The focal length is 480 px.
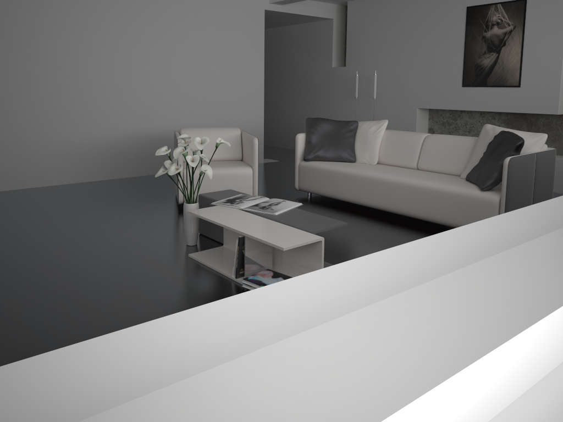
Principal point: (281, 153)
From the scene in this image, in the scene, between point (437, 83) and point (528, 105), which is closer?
point (528, 105)

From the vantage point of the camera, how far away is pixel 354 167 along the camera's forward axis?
4.61m

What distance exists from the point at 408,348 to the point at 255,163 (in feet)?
13.9

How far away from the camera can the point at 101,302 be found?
8.36 ft

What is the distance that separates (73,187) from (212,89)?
2241 millimetres

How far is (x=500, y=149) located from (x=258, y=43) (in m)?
4.23

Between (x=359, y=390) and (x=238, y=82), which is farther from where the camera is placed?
(x=238, y=82)

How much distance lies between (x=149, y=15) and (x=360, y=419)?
246 inches

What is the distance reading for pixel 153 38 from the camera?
19.9 ft

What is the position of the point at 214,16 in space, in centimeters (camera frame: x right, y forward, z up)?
(-91, 656, 185)

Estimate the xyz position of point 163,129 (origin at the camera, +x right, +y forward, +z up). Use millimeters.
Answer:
(-1536, 6277, 298)

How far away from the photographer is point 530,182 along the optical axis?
368cm

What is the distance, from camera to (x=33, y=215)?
13.9 feet

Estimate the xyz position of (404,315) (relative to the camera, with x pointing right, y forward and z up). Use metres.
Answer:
(0.11, 0.43, -0.14)

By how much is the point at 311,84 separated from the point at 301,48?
695mm

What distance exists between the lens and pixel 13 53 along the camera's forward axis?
513 cm

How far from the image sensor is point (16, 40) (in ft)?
16.8

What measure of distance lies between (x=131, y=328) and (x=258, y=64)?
6.75m

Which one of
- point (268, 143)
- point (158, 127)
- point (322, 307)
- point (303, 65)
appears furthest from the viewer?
point (268, 143)

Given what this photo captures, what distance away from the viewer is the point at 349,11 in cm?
765

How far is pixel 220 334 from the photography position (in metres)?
0.51

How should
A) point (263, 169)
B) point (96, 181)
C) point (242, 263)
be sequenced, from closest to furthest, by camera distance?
point (242, 263) < point (96, 181) < point (263, 169)

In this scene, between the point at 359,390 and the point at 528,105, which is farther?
the point at 528,105
